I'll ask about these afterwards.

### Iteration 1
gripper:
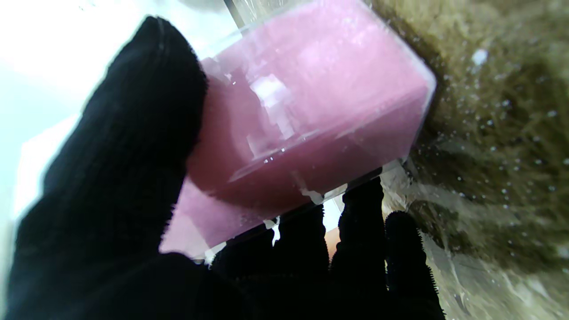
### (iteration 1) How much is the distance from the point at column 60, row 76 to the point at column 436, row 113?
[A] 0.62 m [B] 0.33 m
A


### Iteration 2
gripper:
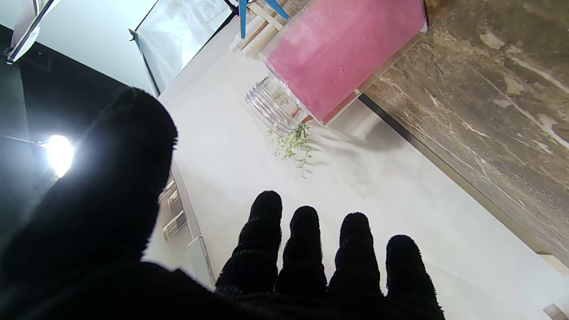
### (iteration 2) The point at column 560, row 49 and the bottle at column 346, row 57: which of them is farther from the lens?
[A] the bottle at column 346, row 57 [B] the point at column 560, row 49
A

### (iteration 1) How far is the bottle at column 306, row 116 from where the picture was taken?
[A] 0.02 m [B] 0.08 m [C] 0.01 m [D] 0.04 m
B

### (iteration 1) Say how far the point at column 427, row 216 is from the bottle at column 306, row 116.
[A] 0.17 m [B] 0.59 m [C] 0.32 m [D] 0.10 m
D

